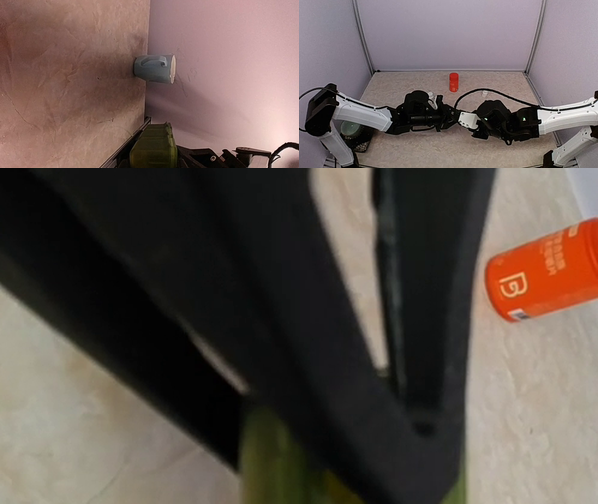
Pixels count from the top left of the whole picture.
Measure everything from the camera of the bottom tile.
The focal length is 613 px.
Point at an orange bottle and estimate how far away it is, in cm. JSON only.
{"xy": [570, 265], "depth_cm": 38.1}
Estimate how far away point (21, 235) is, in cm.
7.0
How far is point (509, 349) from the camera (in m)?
0.435
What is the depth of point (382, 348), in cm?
35.1
